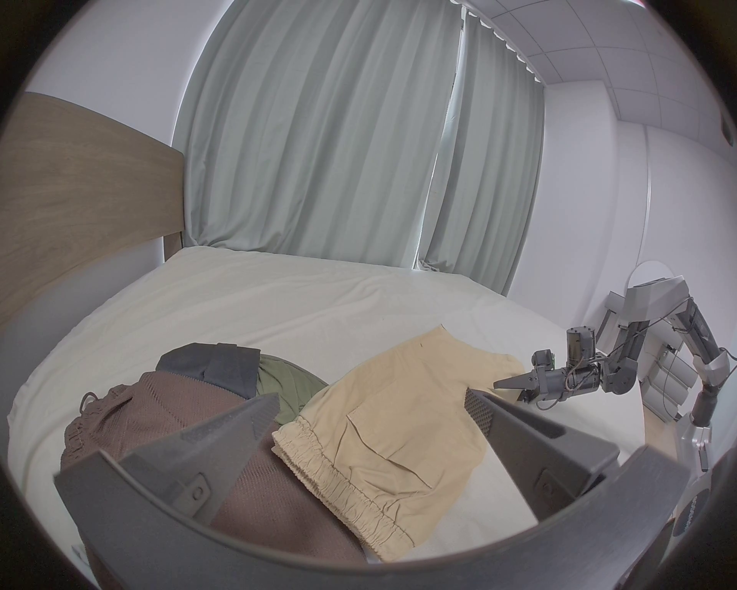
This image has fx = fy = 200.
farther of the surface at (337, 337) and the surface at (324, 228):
surface at (324, 228)
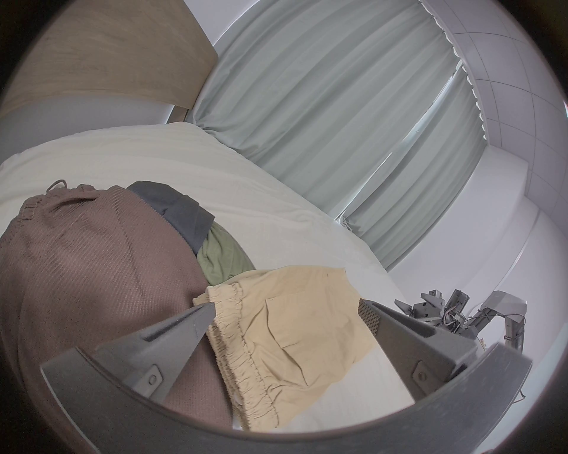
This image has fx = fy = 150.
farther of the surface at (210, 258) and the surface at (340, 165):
surface at (340, 165)
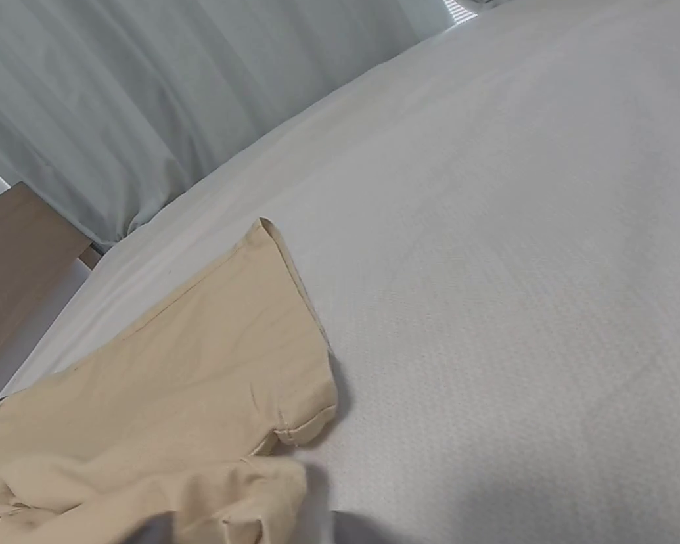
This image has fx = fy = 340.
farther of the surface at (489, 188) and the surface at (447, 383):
surface at (489, 188)
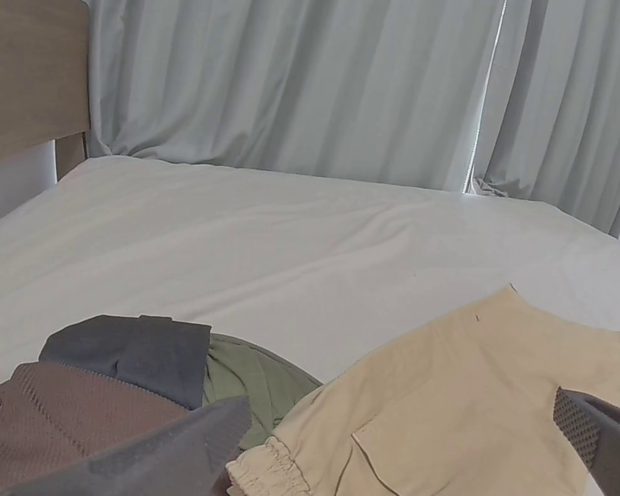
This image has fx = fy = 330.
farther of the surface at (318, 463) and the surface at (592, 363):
surface at (592, 363)
